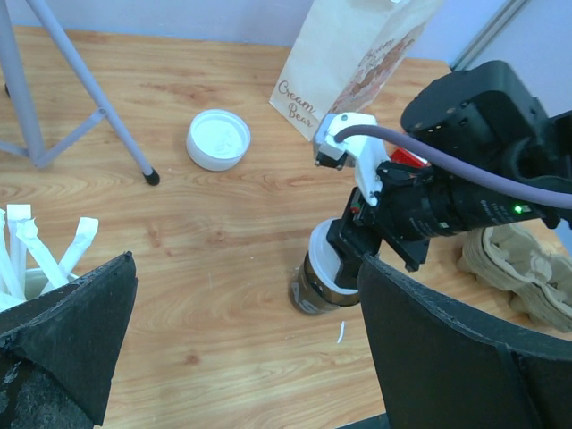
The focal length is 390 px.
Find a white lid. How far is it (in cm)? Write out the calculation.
Location: (219, 130)
Endpoints: (188, 130), (246, 149)
Span in the image = √((246 - 188)² + (149 - 130)²) = 61 px
Physical span ≈ 9.0 cm
Distance from the camera = focal length × physical span / span in the image = 390 × 9.0 / 61 = 57.5 cm
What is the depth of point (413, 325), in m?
0.100
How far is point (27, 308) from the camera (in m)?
0.092
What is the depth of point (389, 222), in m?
0.335
